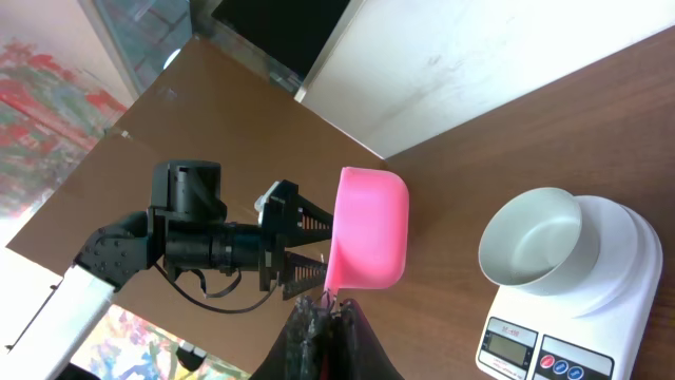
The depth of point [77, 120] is 216.3 centimeters.
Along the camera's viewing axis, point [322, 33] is 102.0 centimeters out.
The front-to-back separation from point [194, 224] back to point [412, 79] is 42.6 centimeters.
